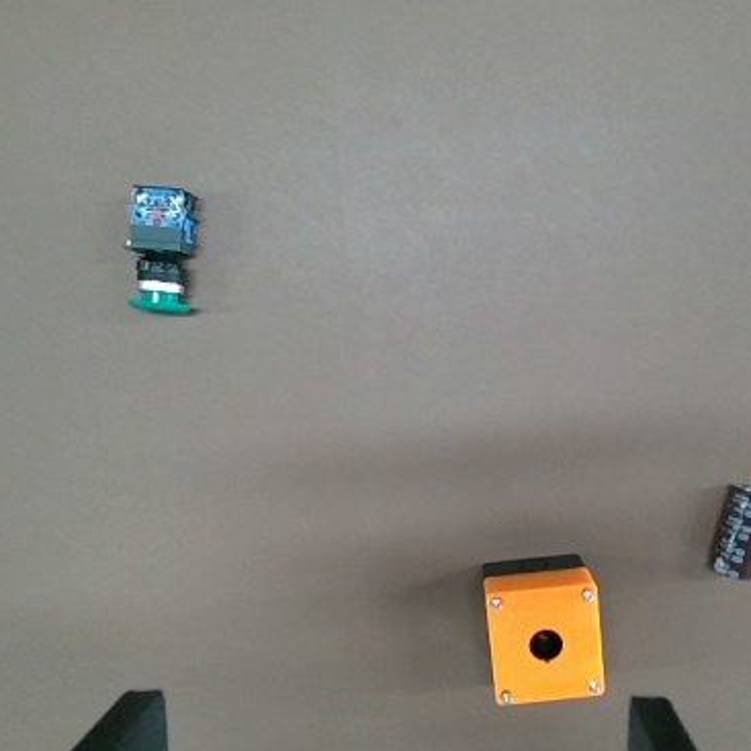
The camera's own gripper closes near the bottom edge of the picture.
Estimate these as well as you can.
With respect to the fingers, the orange-capped switch is located on the right.
